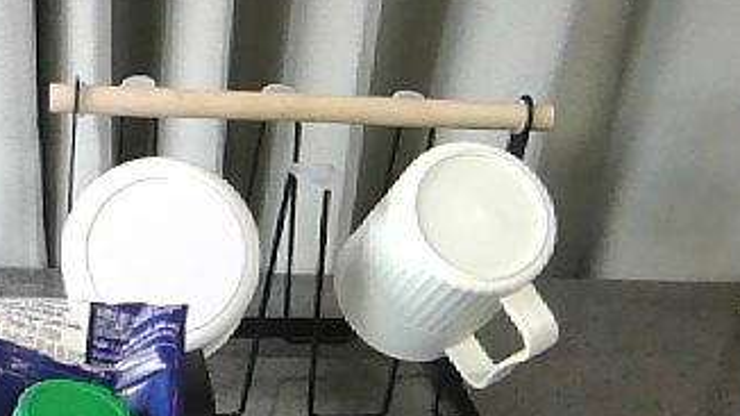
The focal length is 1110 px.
The cup seen at x=446, y=255: how wide? Answer in a sentence.
The span of the cup seen at x=446, y=255 from edge to edge is 3.9 in.
